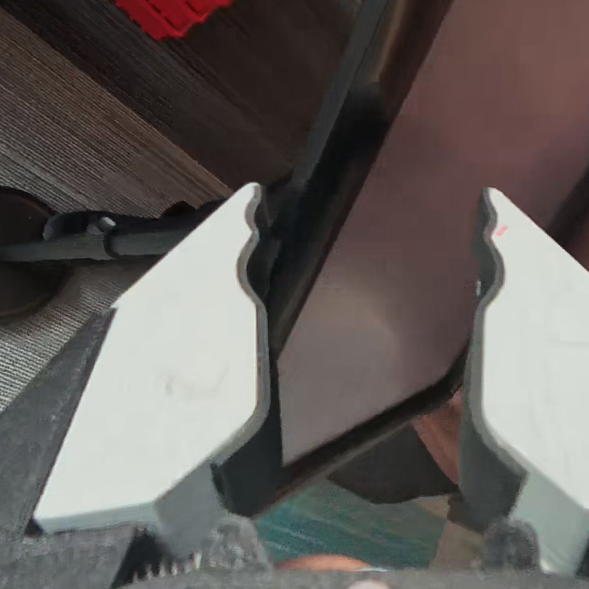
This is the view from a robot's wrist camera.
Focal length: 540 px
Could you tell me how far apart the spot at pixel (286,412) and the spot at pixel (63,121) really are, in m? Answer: Roughly 1.057 metres.
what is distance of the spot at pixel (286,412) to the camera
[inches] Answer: Roughly 8.2 inches.
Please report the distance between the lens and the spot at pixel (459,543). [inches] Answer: Roughly 73.8 inches.
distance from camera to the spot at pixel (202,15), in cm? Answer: Roughly 102.5 centimetres.
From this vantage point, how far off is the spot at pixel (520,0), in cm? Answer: Roughly 16.6 centimetres.
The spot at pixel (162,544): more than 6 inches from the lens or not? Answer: No.
